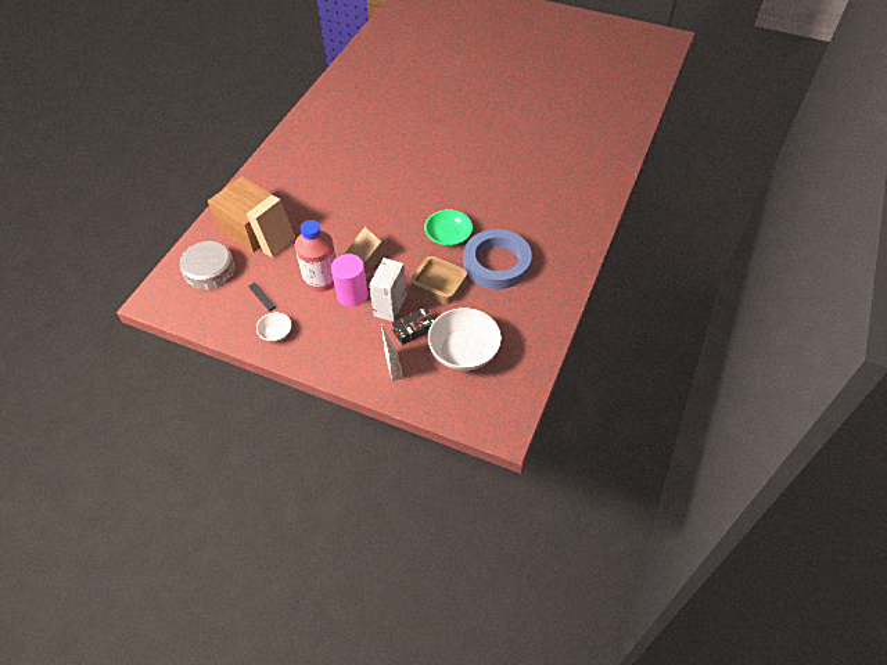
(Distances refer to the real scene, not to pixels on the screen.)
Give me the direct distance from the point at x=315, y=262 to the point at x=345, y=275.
2.2 in
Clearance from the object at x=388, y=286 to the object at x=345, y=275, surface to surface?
1.0 in
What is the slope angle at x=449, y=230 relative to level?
1 deg
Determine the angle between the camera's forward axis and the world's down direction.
36 deg
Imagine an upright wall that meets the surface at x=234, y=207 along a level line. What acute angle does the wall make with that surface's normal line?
1 deg
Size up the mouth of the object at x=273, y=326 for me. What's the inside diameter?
2.0 in
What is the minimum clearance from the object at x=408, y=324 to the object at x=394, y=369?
0.5 in
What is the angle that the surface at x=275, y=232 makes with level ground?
79 deg
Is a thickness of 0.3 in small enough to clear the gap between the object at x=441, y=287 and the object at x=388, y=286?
yes
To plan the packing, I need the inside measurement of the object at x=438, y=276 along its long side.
2.5 in
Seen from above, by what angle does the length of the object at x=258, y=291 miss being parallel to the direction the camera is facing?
38 deg
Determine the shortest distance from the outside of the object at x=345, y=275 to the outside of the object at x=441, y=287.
2.9 in
